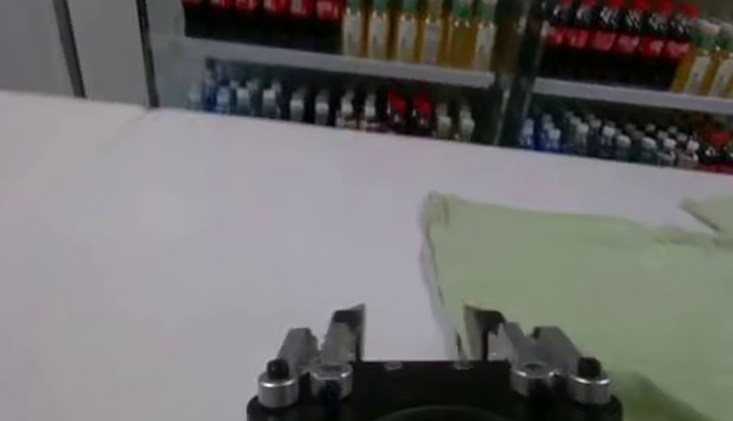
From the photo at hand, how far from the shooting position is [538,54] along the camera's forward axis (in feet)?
3.881

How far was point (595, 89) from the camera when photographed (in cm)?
127.0

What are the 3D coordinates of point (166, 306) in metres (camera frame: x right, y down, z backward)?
(-0.148, 0.071, -0.357)

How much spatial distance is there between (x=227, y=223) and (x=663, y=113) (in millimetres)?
1609

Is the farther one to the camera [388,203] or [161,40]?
[161,40]

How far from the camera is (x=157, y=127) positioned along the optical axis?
0.608m

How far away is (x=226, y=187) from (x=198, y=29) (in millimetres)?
974

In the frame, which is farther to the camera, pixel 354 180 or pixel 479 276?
pixel 354 180

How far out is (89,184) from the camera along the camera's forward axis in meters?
0.483

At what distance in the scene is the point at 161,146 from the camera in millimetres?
564

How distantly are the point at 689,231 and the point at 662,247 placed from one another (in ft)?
0.200

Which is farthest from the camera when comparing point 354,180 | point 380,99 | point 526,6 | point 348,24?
point 380,99

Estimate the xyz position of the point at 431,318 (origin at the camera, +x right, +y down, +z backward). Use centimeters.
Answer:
(5.1, 8.4, -36.7)

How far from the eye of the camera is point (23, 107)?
61.8 centimetres

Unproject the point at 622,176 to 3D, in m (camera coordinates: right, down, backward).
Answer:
(0.337, -0.045, -0.600)

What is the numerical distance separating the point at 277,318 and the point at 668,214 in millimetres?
465

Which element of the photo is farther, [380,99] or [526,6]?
[380,99]

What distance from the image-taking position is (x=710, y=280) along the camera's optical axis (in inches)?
17.32

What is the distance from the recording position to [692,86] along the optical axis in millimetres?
1293

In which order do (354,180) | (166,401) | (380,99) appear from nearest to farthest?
(166,401)
(354,180)
(380,99)

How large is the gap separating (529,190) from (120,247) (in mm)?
434

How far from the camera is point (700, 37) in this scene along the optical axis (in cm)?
124.3

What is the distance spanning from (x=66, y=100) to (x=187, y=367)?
507 mm
